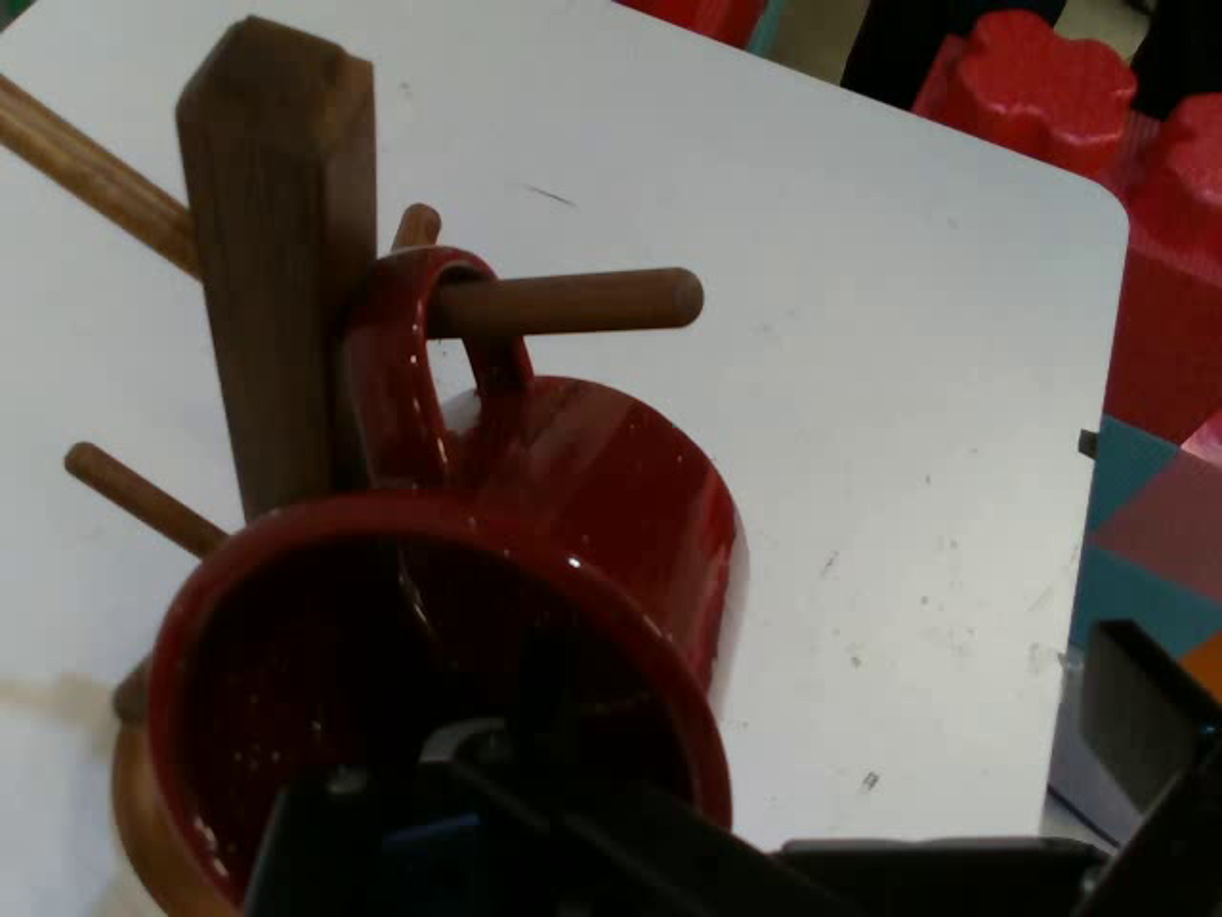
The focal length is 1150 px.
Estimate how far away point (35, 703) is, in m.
0.419
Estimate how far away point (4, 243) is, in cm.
52.5
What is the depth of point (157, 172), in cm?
56.1
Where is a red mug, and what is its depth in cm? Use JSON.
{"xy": [548, 501], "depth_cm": 18.6}
